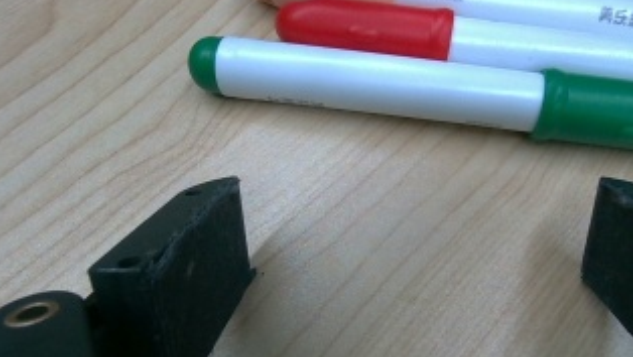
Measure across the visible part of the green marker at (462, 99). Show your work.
Real span ≈ 1.3 cm
Endpoints: (460, 121), (466, 65)
Span in the image = √((466 − 460)² + (121 − 65)²) = 56 px
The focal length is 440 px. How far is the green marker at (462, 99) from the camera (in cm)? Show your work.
Distance from the camera = focal length × real span / span in the image = 440 × 1.3 / 56 = 10.2 cm
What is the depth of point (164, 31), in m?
0.131
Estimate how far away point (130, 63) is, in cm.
12.6
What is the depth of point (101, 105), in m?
0.120
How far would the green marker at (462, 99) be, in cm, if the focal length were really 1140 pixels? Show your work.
Distance from the camera = focal length × real span / span in the image = 1140 × 1.3 / 56 = 26.5 cm
